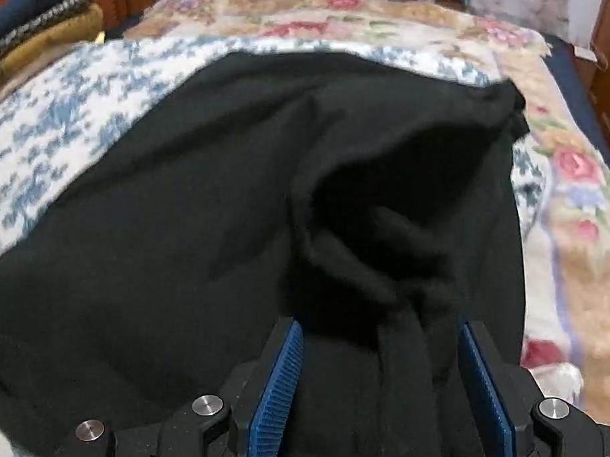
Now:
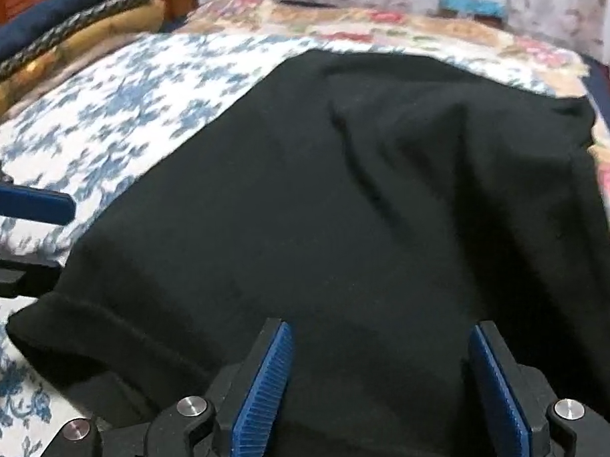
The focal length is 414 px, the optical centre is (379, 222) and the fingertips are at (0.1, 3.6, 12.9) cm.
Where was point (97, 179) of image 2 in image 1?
[22, 205]
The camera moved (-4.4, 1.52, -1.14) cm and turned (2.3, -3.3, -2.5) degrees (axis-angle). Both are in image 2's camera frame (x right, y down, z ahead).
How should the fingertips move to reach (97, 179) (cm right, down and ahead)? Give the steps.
Match in image 1: (22, 205)
Lens distortion: too large to triangulate
Depth ~ 23.3 cm
Right of the camera ~ -19.2 cm
Down from the camera ~ -2.9 cm
From the fingertips = (right, down, depth) - fingertips = (-19.2, -2.9, 23.3) - (0.1, 3.6, 12.9) = (-19.3, -6.5, 10.4) cm
Would the fingertips close on that exact spot? no
